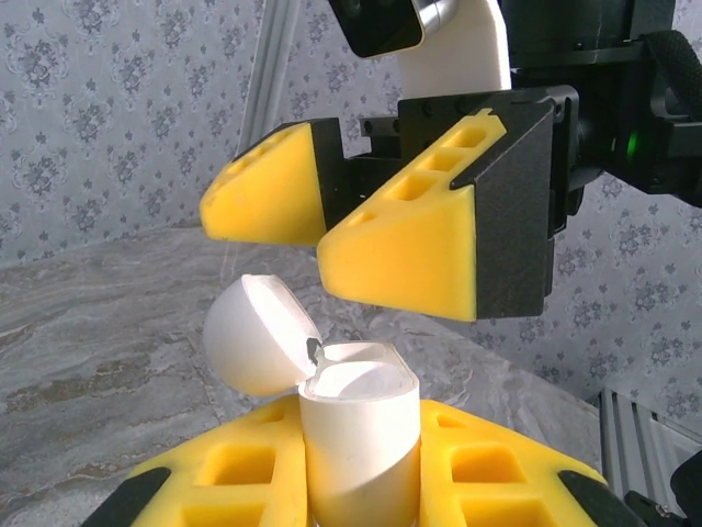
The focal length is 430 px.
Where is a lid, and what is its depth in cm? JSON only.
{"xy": [261, 339], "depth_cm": 8.1}
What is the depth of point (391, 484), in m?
0.070
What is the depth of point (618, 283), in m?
0.640
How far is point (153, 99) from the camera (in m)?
0.612
